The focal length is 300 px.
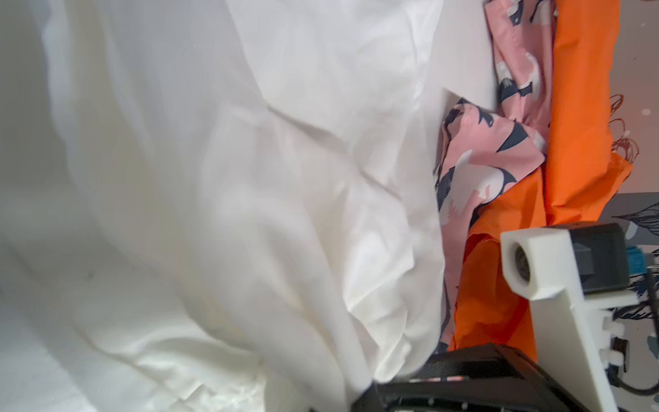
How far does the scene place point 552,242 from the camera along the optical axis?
12.0 centimetres

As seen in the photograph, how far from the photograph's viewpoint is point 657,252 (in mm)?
452

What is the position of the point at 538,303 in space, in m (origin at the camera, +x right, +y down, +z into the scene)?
(0.099, 0.043, 0.131)

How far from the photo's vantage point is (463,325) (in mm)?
304

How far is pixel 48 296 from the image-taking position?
0.13 meters

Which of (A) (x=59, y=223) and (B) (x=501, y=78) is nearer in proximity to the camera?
(A) (x=59, y=223)

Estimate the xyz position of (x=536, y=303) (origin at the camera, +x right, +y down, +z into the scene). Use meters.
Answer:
(0.099, 0.043, 0.132)

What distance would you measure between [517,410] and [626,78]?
0.64m

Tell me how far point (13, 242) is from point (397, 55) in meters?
0.23

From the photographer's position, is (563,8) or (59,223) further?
(563,8)

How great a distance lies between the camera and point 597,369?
4.43 inches

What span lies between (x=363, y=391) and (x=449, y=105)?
11.76 inches

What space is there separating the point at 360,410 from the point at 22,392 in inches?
5.49

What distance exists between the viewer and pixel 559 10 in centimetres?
33.7

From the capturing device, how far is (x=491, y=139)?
1.077 ft

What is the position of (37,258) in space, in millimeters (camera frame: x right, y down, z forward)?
(-115, 20, 128)

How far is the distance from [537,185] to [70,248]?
1.332 feet

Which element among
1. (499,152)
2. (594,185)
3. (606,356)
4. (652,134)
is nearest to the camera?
(606,356)

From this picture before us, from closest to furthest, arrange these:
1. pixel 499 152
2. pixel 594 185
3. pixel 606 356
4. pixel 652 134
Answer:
pixel 606 356 → pixel 499 152 → pixel 594 185 → pixel 652 134

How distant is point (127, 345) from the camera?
0.458 feet

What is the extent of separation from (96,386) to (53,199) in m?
0.08

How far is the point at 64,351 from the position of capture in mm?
131

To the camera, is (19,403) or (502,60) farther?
(502,60)
